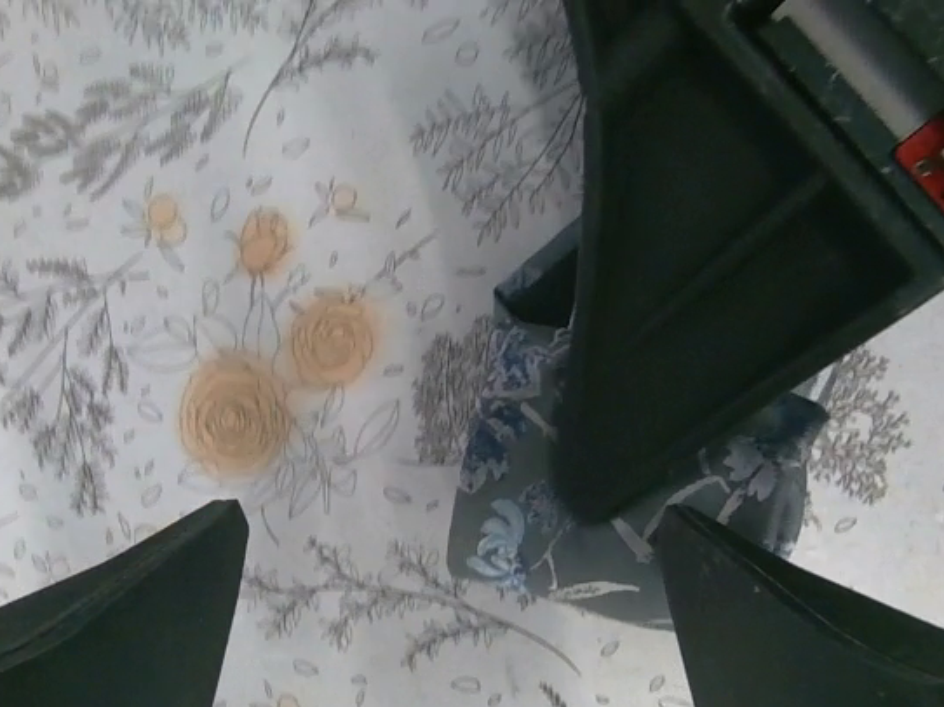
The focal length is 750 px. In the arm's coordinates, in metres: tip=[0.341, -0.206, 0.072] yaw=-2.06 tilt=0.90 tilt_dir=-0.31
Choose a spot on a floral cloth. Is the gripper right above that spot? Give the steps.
Floral cloth: at (133, 230)
Going straight down, the gripper lands at: (474, 510)
Gap right in the picture ≈ -0.127 m
Gap up in the picture ≈ 0.083 m
Picture right, in the arm's axes = (cos(yaw), sin(yaw)) = (cos(-2.06), sin(-2.06)) = (-0.470, -0.883)
Picture up, in the arm's axes = (-sin(yaw), cos(yaw)) = (0.883, -0.470)
Move = gap right · picture right + gap up · picture up = -0.127 · (-0.470, -0.883) + 0.083 · (0.883, -0.470) = (0.133, 0.073) m
Target = tip + move = (0.341, -0.206) + (0.133, 0.073) = (0.474, -0.133) m
Distance to move = √(0.133² + 0.073²) = 0.152 m
Lined up (within 0.02 m)? 0.152 ≥ 0.02, so no
